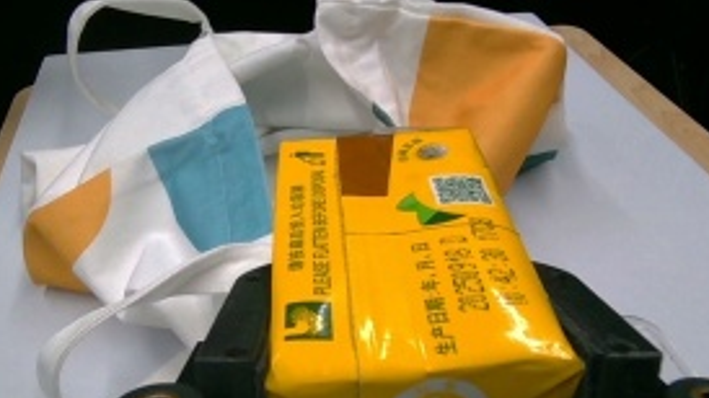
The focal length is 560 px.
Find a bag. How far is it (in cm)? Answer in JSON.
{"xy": [146, 200], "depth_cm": 29.3}
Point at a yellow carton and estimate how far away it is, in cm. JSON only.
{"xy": [425, 376], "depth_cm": 7.0}
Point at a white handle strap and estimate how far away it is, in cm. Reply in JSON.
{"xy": [159, 6], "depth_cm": 37.3}
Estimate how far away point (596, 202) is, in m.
0.383
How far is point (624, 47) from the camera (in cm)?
146.6
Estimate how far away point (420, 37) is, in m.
0.336
